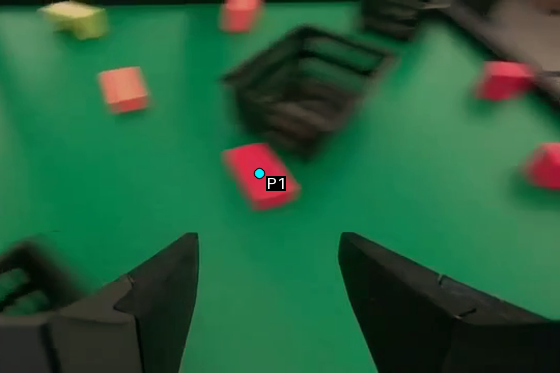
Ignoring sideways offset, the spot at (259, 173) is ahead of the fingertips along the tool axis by 6.5 in.
